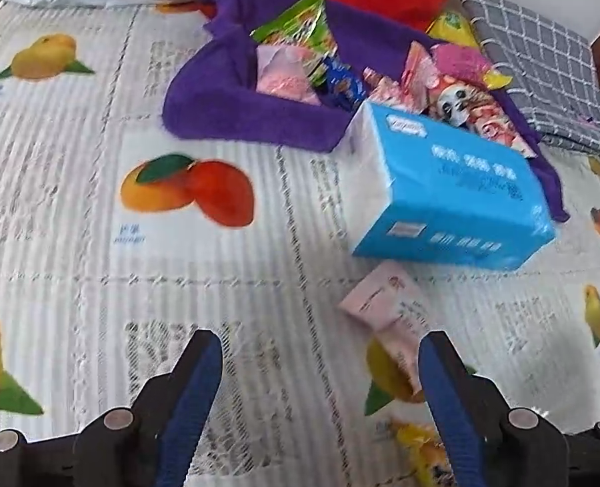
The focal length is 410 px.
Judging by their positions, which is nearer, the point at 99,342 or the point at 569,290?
the point at 99,342

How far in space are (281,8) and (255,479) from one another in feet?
1.339

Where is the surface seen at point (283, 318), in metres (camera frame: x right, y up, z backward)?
(-0.009, -0.041, -0.219)

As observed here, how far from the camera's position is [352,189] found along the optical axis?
0.262 meters

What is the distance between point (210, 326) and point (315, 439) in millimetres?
77

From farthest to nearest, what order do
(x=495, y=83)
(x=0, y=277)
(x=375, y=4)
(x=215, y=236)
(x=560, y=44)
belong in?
1. (x=560, y=44)
2. (x=375, y=4)
3. (x=495, y=83)
4. (x=215, y=236)
5. (x=0, y=277)

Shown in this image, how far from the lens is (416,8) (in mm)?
406

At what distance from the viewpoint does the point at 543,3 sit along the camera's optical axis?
520 mm

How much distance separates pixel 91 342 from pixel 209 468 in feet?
0.265

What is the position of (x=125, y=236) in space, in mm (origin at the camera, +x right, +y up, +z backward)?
(-95, 3, -210)

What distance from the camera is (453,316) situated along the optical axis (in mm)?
259

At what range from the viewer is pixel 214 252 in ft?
0.738

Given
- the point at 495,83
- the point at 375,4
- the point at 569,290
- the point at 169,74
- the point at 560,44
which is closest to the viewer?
the point at 169,74

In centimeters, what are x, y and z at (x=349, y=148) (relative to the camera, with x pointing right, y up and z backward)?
(3.3, 6.4, -27.3)

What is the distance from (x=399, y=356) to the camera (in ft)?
0.716

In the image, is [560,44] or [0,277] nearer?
[0,277]

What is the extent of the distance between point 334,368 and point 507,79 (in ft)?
1.142

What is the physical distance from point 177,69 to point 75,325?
211 millimetres

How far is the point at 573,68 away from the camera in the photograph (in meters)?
0.545

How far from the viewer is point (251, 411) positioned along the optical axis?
184 mm

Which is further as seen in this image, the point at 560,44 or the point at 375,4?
the point at 560,44

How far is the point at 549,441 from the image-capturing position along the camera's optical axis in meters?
0.063

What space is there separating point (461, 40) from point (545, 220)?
31.5cm
